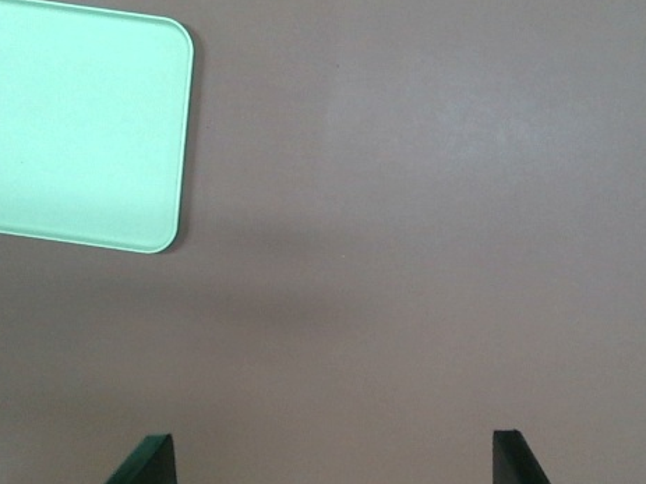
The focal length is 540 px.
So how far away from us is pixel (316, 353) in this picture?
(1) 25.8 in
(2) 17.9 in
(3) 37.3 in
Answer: (1) 25.8 in
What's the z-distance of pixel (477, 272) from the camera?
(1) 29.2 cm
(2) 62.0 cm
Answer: (2) 62.0 cm
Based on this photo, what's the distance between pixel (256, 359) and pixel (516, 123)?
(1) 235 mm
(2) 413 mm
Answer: (2) 413 mm
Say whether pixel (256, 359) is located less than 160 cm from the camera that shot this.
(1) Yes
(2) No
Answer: (1) Yes
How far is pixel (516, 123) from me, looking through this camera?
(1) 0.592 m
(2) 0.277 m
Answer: (1) 0.592 m
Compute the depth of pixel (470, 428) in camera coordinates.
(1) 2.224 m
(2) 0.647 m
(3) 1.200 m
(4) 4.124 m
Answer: (2) 0.647 m
